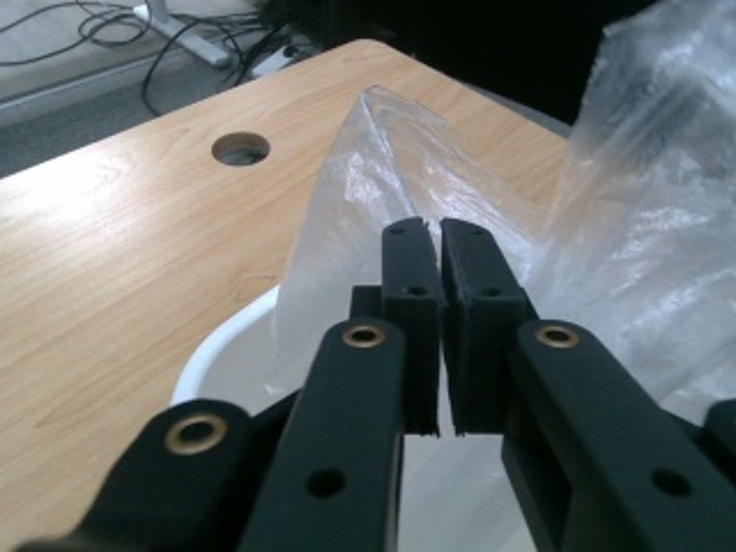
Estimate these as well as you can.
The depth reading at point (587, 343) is 6.9cm.
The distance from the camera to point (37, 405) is 28.4cm.
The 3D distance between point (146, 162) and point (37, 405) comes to 21.5cm.
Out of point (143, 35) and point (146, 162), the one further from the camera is point (143, 35).
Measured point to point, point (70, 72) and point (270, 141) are 153.9cm apart.
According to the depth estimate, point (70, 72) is 162.7cm from the camera.
